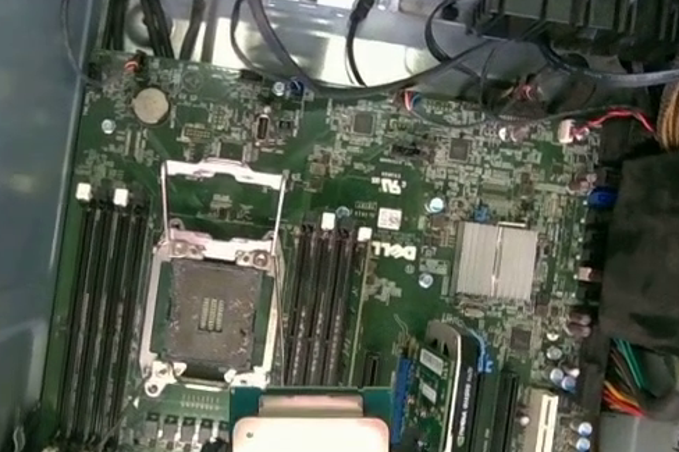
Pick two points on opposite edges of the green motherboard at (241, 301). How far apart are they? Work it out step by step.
Physical size ≈ 30.9 cm
Edge pixels: (58, 279), (577, 344)
Size in the image = sqrt((577 - 58)^2 + (344 - 279)^2) = 523 px
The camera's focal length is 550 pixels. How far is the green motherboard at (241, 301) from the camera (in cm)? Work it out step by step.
Distance from the camera = focal length * physical size / size in the image = 550 * 30.9 / 523 = 32.5 cm
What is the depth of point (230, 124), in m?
0.322
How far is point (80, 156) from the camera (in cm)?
31.8
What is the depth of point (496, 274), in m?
0.316
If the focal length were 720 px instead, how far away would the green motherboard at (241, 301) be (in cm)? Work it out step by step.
Distance from the camera = focal length * physical size / size in the image = 720 * 30.9 / 523 = 42.5 cm
